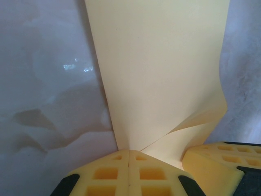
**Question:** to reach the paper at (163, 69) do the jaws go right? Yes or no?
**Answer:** yes

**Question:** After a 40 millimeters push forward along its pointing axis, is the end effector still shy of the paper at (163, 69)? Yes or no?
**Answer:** no

